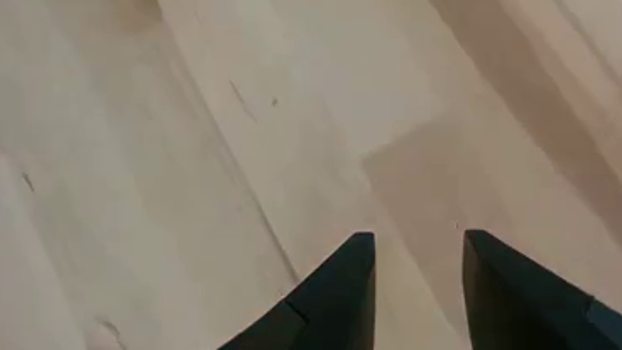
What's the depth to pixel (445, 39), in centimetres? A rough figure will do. 24 cm
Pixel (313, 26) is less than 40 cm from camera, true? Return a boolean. true
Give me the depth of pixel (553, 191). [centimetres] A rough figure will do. 22 cm
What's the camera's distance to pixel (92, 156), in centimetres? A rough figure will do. 26 cm
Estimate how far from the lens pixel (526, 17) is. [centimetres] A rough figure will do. 24 cm
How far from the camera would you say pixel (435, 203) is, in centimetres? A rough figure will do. 23 cm
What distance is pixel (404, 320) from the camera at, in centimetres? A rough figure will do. 22 cm
